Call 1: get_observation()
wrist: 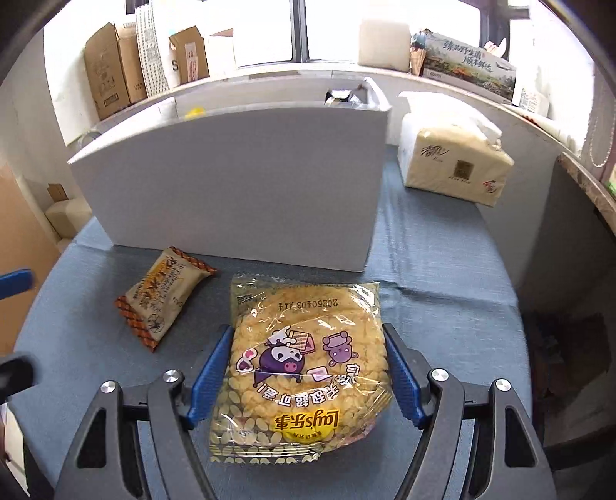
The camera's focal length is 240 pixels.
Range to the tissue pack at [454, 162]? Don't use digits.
twenty-one centimetres
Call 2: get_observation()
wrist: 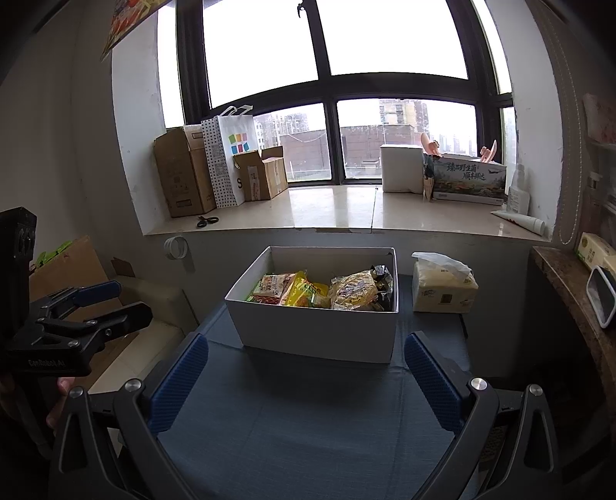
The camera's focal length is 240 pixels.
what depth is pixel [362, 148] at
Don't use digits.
ninety-six centimetres
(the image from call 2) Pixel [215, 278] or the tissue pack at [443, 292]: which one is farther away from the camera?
pixel [215, 278]
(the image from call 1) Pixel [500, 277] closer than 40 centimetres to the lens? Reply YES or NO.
YES
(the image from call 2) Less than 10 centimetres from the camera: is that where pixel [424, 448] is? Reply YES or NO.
NO
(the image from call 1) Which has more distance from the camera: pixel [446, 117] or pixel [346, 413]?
pixel [446, 117]
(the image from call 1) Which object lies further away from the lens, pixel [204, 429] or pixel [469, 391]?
pixel [204, 429]
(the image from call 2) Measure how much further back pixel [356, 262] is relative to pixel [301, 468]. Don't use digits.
twenty-eight centimetres
